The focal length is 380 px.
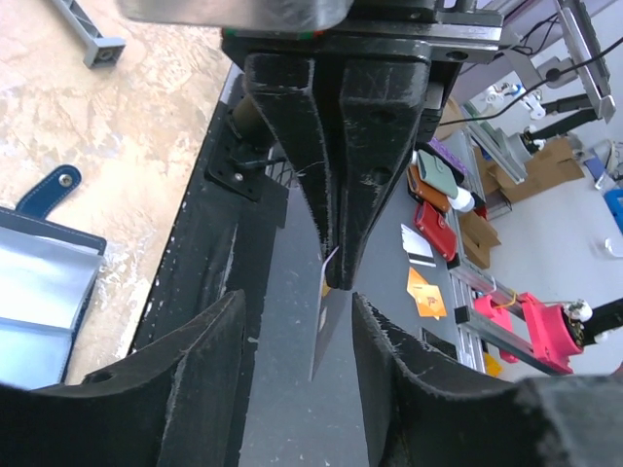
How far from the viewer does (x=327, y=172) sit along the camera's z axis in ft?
0.471

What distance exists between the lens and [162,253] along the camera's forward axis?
0.349 m

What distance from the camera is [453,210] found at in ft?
2.726

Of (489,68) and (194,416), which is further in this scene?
(489,68)

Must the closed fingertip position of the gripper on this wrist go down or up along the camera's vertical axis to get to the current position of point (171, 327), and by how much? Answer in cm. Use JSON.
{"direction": "down", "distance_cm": 5.3}

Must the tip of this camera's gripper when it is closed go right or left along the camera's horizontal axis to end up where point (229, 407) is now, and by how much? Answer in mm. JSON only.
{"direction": "left", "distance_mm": 20}

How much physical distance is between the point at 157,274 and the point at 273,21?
314 millimetres

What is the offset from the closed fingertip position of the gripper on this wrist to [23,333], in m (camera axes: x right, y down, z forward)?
(-0.183, 0.039, 0.096)

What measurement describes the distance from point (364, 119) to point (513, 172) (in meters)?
1.502

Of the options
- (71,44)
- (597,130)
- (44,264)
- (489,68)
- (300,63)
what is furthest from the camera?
(597,130)

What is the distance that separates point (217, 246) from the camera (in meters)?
0.389

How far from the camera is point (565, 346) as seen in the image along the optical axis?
784mm

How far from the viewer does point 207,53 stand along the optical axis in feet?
1.682

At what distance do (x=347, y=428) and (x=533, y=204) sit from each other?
9.241 ft

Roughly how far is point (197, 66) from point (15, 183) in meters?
0.279

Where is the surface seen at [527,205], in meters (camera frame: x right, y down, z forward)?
(1.533, -0.226, 2.758)

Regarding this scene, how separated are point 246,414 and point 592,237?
272.1cm

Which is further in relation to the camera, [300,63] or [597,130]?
[597,130]

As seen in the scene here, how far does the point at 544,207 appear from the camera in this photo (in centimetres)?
265.9

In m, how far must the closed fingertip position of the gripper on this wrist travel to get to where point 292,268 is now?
0.300

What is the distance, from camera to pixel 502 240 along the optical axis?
278.2 cm

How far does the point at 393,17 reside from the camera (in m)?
0.101

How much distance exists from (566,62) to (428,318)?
0.506 meters

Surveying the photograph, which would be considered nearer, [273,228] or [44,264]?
[44,264]

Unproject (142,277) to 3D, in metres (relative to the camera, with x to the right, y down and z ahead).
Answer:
(-0.152, 0.036, 0.327)

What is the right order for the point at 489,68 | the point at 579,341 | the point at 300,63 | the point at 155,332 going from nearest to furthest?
the point at 300,63
the point at 155,332
the point at 489,68
the point at 579,341

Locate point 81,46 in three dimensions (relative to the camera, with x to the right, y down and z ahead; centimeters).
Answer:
(-23.8, -19.2, 37.8)
